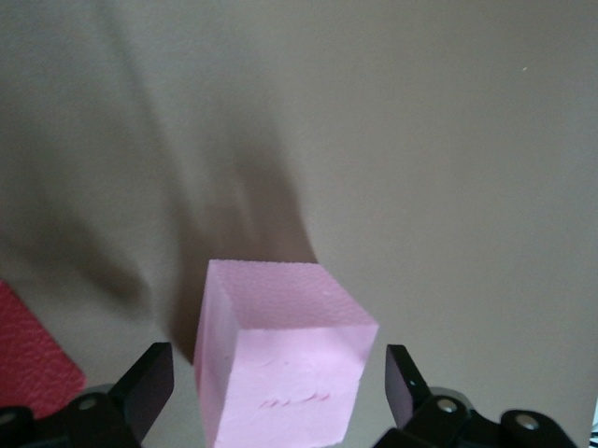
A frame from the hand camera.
Operator: If this photo were rotated 90 degrees counterclockwise, would the pink block at x=285, y=338 end up below or above the red block at x=42, y=380?
Robot: above
Operator: Which direction, right or left, do you sweep the red block at x=42, y=380 to get it farther from the gripper, as the camera sees it?
Robot: left
